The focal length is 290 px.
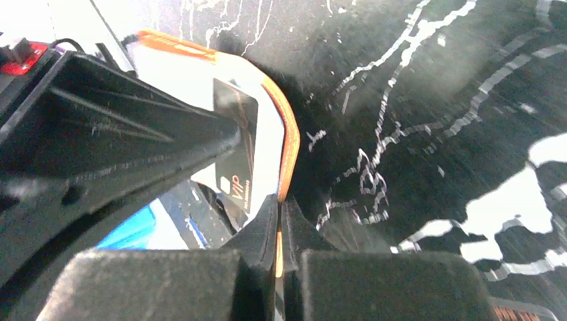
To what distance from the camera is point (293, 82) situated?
5.44 inches

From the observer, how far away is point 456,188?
0.330 feet

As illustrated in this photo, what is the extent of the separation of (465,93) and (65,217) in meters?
0.13

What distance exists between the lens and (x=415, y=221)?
11.7 cm

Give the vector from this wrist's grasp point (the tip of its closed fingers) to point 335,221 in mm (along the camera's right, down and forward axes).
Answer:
(29, 11, 2)

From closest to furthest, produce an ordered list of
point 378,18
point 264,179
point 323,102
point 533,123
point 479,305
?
point 479,305
point 533,123
point 378,18
point 323,102
point 264,179

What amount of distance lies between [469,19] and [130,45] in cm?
27.9

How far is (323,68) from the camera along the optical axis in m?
0.12

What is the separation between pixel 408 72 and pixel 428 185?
4.2 centimetres

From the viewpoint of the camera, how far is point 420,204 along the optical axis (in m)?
0.11

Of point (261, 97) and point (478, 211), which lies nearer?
point (478, 211)

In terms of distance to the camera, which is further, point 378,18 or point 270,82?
point 270,82

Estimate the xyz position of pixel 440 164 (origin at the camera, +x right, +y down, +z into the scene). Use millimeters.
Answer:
(55, 0, 102)

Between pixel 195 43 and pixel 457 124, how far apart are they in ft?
0.53

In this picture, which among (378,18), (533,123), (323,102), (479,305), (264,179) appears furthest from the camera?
(264,179)

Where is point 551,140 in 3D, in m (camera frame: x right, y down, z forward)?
(0.072, -0.006, 0.078)

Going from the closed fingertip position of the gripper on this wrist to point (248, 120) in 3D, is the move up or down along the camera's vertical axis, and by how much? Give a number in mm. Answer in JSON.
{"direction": "up", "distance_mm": 41}

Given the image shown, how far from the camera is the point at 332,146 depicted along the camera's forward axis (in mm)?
135

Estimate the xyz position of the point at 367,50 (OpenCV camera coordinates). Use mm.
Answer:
(31, -42, 106)

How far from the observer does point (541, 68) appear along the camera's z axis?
74 mm

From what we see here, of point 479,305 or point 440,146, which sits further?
point 440,146

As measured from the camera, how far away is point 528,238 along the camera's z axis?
90mm

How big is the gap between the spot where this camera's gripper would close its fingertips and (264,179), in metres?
0.01

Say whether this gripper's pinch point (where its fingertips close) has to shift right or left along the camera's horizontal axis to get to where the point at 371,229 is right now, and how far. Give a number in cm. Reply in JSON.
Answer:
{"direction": "right", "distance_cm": 4.3}

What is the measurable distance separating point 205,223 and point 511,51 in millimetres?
278

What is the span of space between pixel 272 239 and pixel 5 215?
0.07 metres

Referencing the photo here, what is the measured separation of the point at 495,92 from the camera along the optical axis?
3.27 inches
